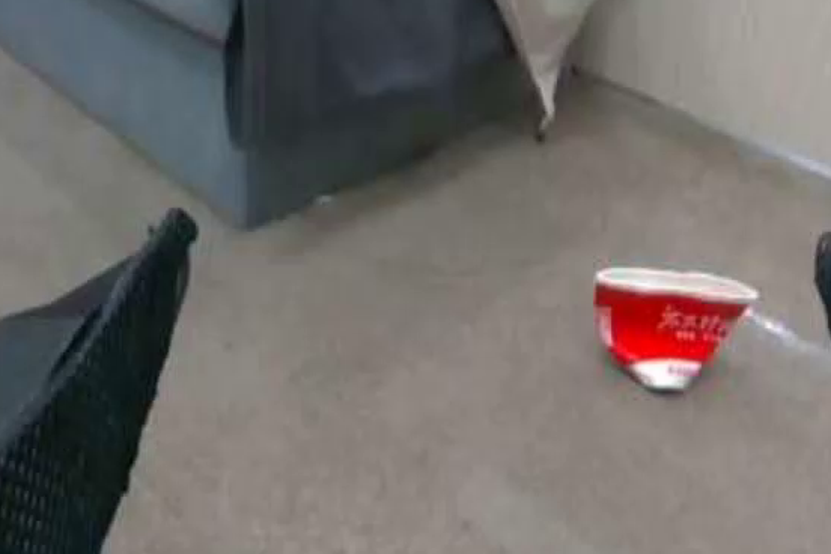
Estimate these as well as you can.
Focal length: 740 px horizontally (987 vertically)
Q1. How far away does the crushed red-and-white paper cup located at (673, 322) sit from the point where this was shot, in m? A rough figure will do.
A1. The crushed red-and-white paper cup located at (673, 322) sits about 0.72 metres away.

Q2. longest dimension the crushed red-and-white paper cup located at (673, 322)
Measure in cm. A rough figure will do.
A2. Maybe 13 centimetres.

